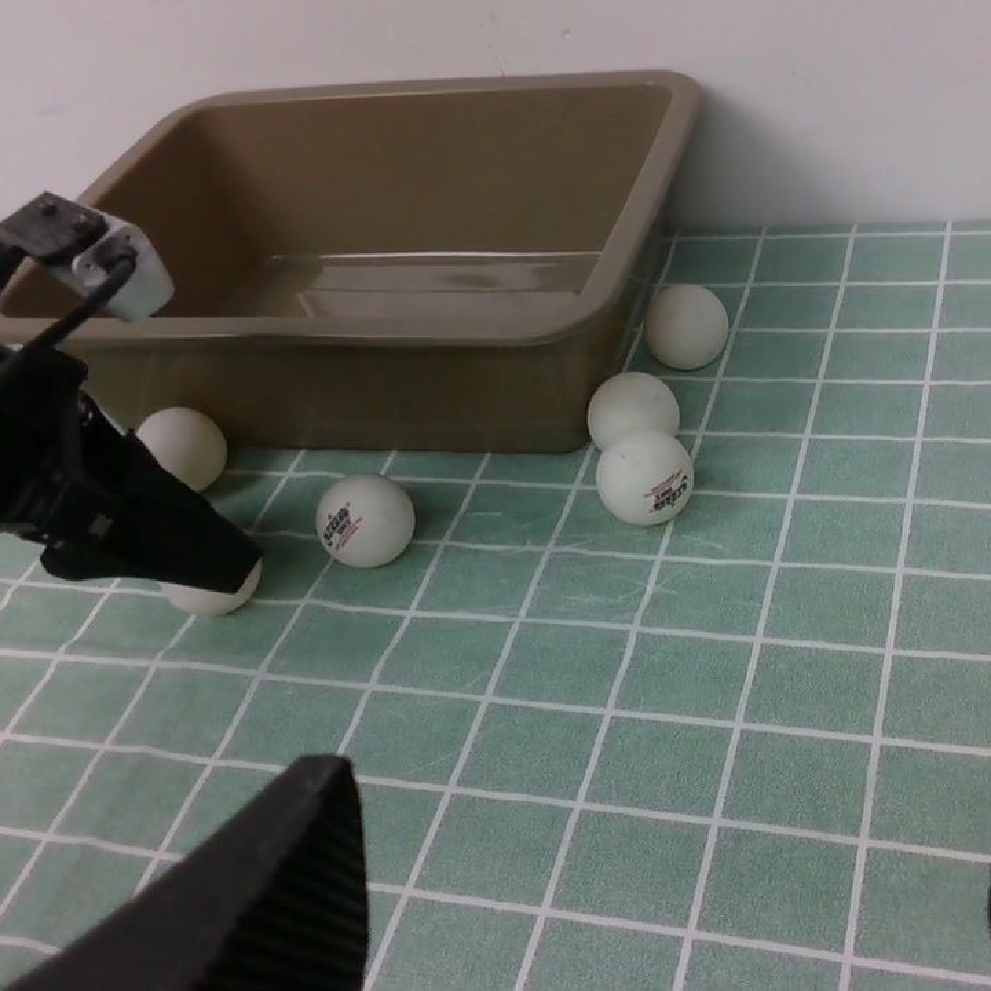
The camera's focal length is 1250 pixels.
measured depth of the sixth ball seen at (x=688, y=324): 0.578 metres
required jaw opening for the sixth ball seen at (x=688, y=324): 0.040 metres
